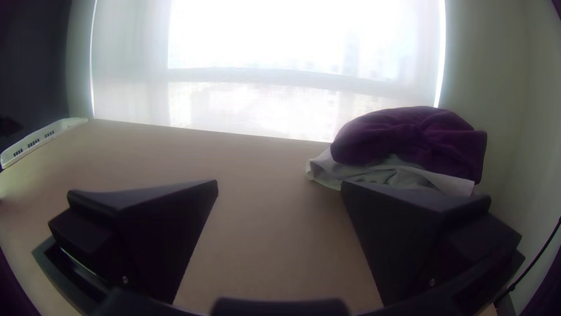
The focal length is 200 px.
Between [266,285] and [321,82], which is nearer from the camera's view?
[266,285]

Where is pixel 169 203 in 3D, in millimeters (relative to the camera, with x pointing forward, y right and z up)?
(61, -40, -25)

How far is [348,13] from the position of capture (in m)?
0.603

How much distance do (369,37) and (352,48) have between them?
0.267ft

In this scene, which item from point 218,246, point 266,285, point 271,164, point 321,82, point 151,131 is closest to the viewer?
point 266,285

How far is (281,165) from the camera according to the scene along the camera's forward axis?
1.378 feet

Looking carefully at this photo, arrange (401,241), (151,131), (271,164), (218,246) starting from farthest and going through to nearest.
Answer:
(151,131)
(271,164)
(218,246)
(401,241)

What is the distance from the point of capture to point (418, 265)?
0.137ft

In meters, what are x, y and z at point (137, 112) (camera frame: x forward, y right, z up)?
(0.847, -0.750, 0.113)

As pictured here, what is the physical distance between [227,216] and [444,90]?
34.74 inches

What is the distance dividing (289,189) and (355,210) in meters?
0.261

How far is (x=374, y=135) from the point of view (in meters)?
0.246

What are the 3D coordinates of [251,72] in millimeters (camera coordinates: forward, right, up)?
(737, -113, 234)

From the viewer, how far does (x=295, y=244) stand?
8.89 inches

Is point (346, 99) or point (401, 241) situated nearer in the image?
point (401, 241)

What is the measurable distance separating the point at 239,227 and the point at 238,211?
3.4 centimetres

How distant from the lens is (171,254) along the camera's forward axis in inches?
2.29

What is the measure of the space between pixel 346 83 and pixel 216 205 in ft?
2.011

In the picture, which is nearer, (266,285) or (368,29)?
(266,285)

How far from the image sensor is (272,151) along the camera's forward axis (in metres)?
0.484

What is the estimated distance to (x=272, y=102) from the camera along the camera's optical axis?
767mm

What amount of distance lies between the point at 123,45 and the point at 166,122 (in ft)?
1.667

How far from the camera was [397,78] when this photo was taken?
65.4cm
